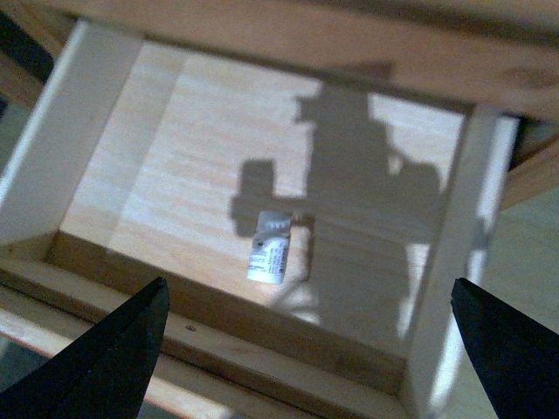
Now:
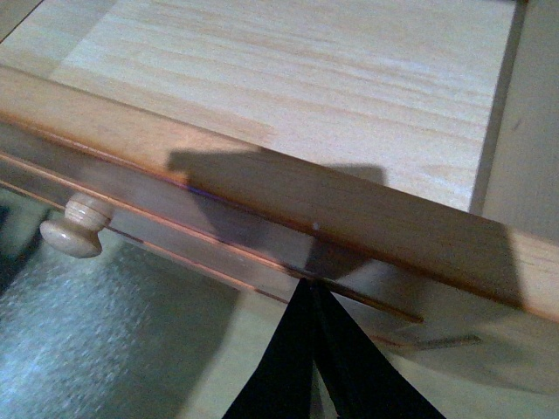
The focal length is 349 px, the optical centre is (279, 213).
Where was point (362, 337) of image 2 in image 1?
on the gripper
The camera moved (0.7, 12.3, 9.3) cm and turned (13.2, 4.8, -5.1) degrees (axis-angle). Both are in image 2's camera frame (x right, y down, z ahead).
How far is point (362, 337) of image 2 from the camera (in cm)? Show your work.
Same point in image 1: it moves with the camera, so can't triangulate
Depth ~ 7.5 cm
